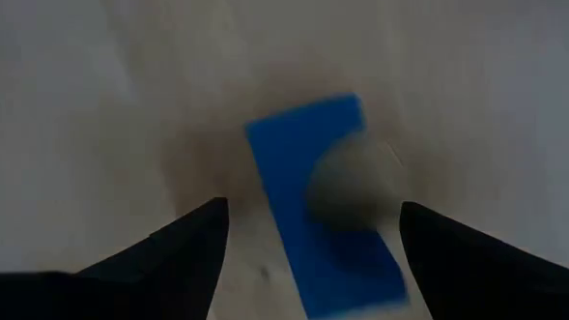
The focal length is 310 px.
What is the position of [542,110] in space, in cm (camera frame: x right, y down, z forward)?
(8.2, -1.6, 9.8)

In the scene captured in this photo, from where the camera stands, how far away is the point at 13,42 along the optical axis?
104 millimetres

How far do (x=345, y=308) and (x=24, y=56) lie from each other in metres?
0.13

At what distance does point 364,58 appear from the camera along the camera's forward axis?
0.322 feet

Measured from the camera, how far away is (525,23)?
0.308 ft

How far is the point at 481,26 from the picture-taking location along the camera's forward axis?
3.73 inches

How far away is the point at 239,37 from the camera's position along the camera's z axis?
99mm

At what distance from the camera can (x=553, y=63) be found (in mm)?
95

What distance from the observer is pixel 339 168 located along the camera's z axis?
0.10m

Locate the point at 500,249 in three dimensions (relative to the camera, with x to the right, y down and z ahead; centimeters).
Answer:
(4.8, 2.0, 6.8)

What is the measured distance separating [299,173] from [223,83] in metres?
0.04

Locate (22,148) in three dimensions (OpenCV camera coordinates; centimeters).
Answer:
(-9.2, -0.4, 10.9)

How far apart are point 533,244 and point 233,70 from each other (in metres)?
0.12

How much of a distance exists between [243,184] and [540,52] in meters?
0.10

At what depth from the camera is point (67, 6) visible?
0.330ft

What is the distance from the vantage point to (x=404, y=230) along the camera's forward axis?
0.339 feet

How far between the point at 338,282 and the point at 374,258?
1.4cm

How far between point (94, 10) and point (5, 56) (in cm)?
3.5
